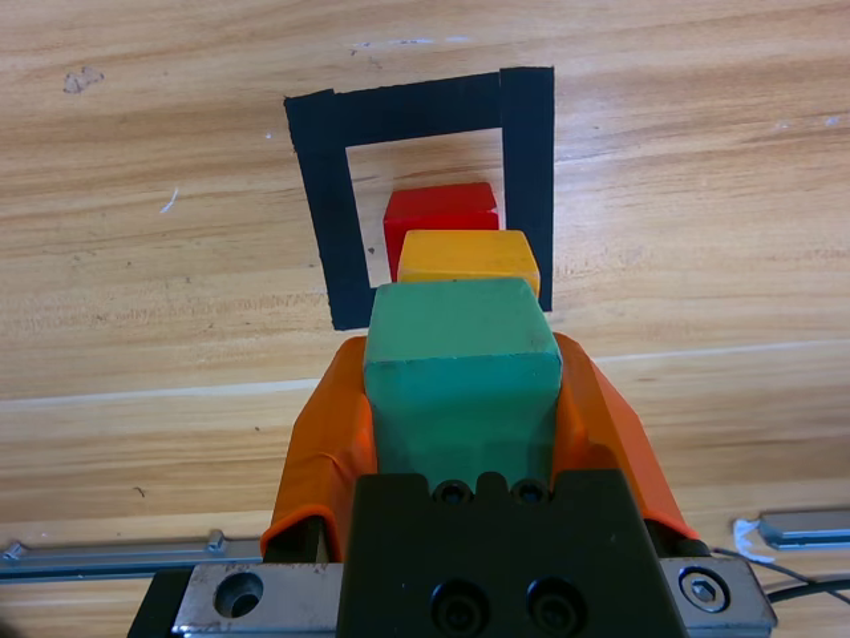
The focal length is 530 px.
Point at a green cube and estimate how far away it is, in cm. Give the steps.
Pixel: (461, 367)
Opposite edges: (366, 387), (561, 380)
Span in pixels = sqrt((561 - 366)^2 + (387 - 380)^2) = 195 px
Real span ≈ 4.1 cm
Distance = focal length * real span / span in pixels = 530 * 4.1 / 195 = 11.1 cm
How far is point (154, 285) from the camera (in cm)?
24.1
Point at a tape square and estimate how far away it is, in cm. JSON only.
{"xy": [416, 101], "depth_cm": 19.9}
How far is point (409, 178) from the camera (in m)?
0.213
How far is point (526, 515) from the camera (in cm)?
7.4
